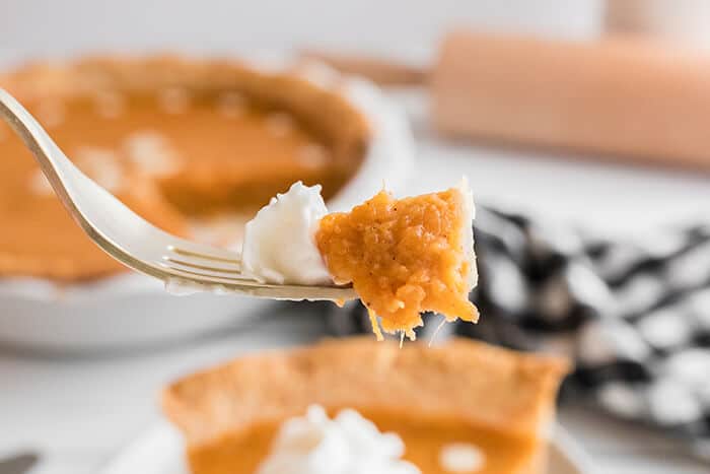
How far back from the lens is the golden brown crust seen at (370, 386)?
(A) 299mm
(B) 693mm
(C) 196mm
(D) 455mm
D
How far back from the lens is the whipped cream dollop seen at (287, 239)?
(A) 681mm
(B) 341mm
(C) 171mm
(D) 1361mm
B
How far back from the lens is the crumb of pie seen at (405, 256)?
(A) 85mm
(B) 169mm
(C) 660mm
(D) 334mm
D
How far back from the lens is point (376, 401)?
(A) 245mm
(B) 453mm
B
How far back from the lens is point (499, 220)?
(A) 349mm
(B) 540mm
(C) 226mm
B
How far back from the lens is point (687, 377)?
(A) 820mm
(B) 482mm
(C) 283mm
B
